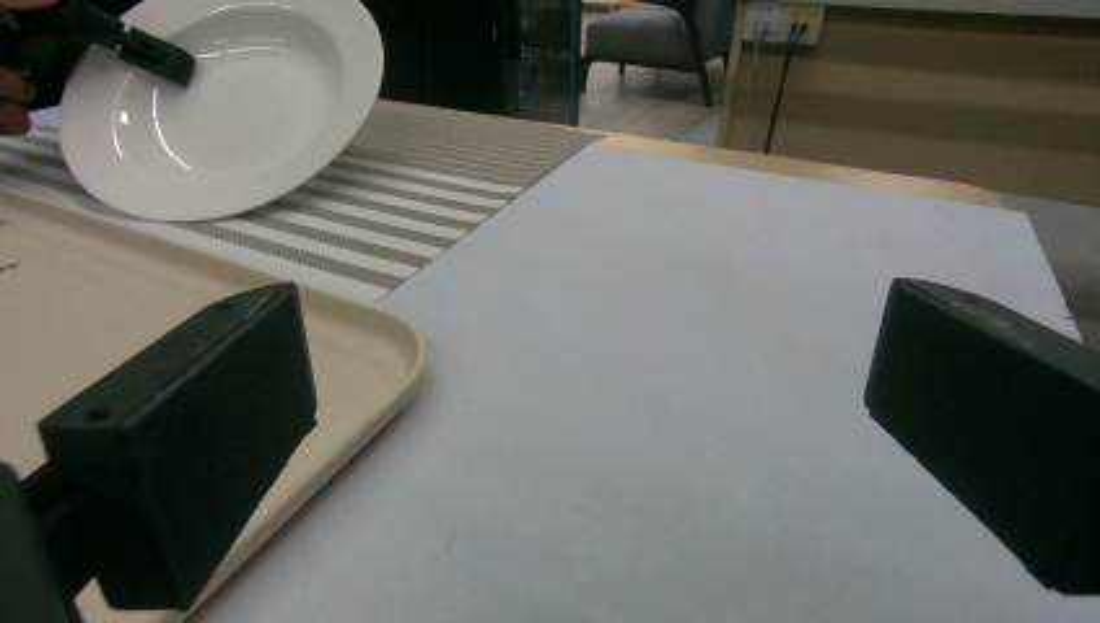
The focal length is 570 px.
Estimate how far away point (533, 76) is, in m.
1.784
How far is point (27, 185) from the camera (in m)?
0.380
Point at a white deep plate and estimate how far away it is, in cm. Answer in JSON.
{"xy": [180, 154], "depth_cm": 37.6}
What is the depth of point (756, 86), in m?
1.411
